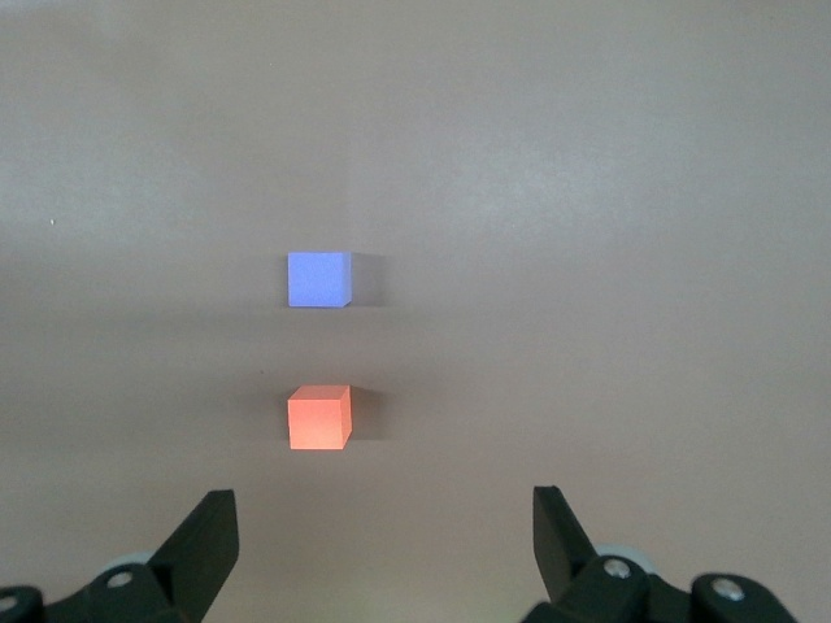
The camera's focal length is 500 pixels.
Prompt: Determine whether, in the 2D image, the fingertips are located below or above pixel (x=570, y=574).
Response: Above.

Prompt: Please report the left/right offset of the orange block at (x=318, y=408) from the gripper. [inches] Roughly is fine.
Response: Left 4 inches.

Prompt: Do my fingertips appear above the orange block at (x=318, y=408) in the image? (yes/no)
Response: No.

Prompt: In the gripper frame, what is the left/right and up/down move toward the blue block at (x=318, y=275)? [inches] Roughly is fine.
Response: Left 4 inches, up 2 inches.

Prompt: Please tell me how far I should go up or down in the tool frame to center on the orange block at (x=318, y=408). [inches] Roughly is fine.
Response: Down 4 inches.

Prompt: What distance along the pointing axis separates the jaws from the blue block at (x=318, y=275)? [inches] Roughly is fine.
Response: About 16 inches.

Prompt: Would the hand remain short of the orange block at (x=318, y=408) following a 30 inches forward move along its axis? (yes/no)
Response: No.

